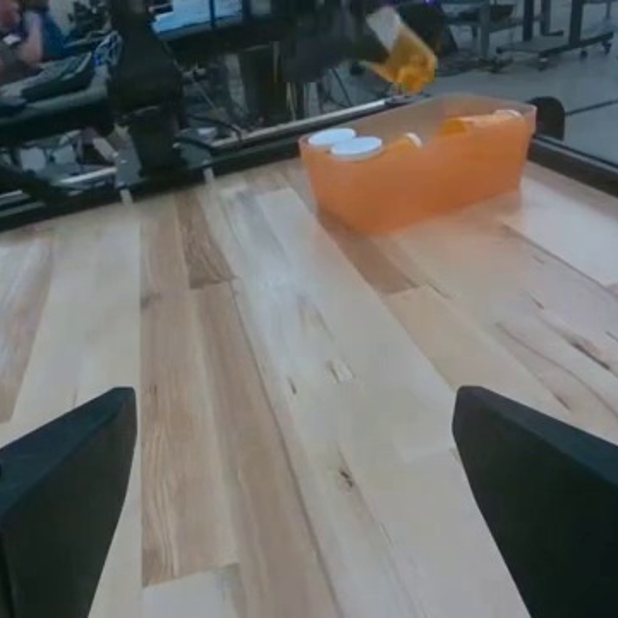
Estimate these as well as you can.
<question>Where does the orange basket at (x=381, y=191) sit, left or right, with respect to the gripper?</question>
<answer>right</answer>
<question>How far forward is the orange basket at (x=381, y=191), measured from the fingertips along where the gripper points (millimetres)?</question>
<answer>389 mm or so.</answer>
